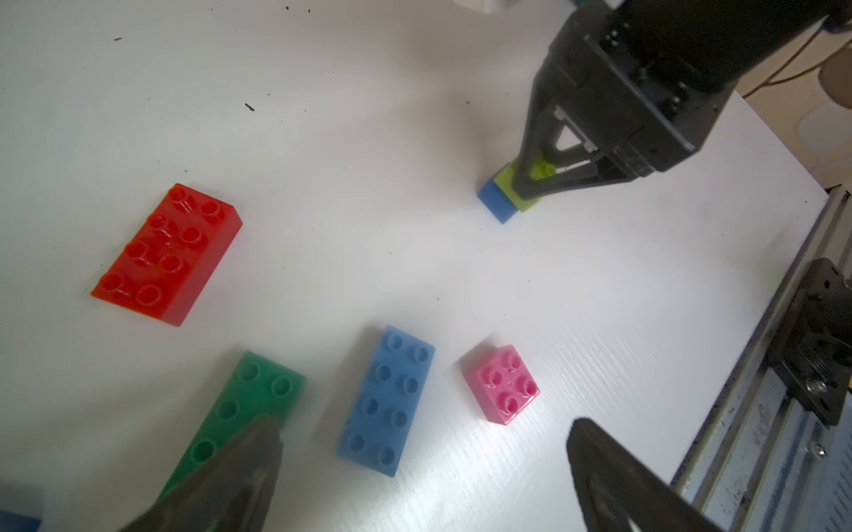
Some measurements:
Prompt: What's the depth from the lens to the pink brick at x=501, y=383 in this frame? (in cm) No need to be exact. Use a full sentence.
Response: The distance between the lens and the pink brick at x=501, y=383 is 17 centimeters.

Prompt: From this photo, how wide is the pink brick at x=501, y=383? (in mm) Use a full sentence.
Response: To grasp the pink brick at x=501, y=383, the gripper must open about 35 millimeters.

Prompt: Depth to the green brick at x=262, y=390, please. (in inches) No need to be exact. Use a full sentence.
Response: The z-distance from the camera to the green brick at x=262, y=390 is 5 inches.

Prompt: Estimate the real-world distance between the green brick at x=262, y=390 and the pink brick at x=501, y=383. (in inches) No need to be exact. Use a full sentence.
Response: The distance from the green brick at x=262, y=390 to the pink brick at x=501, y=383 is 5 inches.

